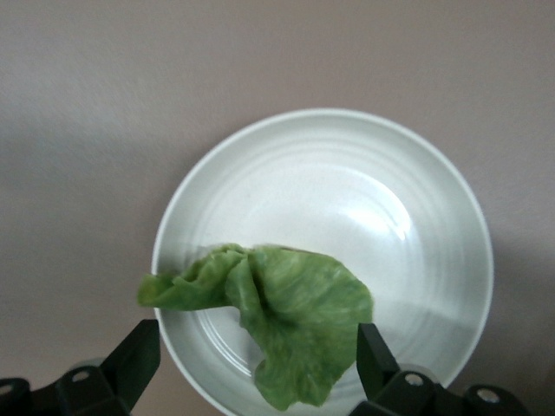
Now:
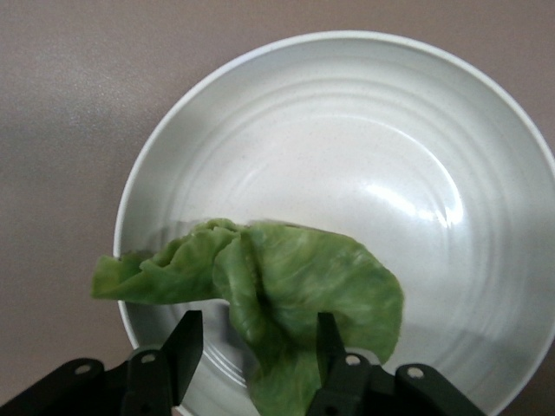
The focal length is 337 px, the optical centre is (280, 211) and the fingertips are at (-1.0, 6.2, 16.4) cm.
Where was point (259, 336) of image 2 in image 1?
[262, 334]
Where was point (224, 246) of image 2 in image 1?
[235, 265]
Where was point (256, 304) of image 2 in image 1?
[260, 309]
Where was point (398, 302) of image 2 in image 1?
[369, 306]
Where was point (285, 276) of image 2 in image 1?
[282, 287]
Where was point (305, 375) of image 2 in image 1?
[298, 364]
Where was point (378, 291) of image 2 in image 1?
[353, 298]
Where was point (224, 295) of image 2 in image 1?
[234, 302]
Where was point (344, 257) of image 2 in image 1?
[327, 272]
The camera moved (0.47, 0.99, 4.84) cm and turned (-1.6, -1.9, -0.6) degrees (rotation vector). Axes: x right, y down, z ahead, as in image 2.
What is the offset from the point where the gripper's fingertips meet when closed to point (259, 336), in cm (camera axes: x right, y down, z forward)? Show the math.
Match in image 1: (262, 334)
Lens distortion: small
Without the rotation = (262, 334) rotated by (1.6, 1.9, 0.6) degrees = (272, 323)
Parallax in x = 272 - 259 = 13 px
Pixels from centre = 272 - 280 = -8 px
Depth = (focal length * move right - pixels from centre * move ahead) / parallax = (337 * 0.47 - (-8) * 4.84) / 13 = (158.39 - (-38.72)) / 13 = 197.11 / 13 = 15.2 cm
Right of the camera = (x - centre x) * depth / focal length = (259 - 280) * 15.2 / 337 = -0.9 cm
Down from the camera = (y - centre y) * depth / focal length = (336 - 211) * 15.2 / 337 = 5.6 cm
Offset = (right, down, depth) - fingertips = (-0.9, 5.6, 15.2) - (-1.0, 6.2, 16.4) = (0.1, -0.6, -1.2) cm
Between the fingers? yes
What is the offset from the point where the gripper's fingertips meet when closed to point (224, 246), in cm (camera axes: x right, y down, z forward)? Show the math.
Match in image 1: (235, 265)
Lens distortion: small
Without the rotation = (235, 265) rotated by (1.6, 1.9, 0.6) degrees = (246, 255)
Parallax in x = 246 - 224 = 22 px
Pixels from centre = 246 - 280 = -34 px
Depth = (focal length * move right - pixels from centre * move ahead) / parallax = (337 * 0.47 - (-34) * 4.84) / 22 = (158.39 - (-164.56)) / 22 = 322.95 / 22 = 14.7 cm
Right of the camera = (x - centre x) * depth / focal length = (224 - 280) * 14.7 / 337 = -2.4 cm
Down from the camera = (y - centre y) * depth / focal length = (246 - 211) * 14.7 / 337 = 1.5 cm
Offset = (right, down, depth) - fingertips = (-2.4, 1.5, 14.7) - (-1.0, 6.2, 16.4) = (-1.4, -4.7, -1.7) cm
Between the fingers? no
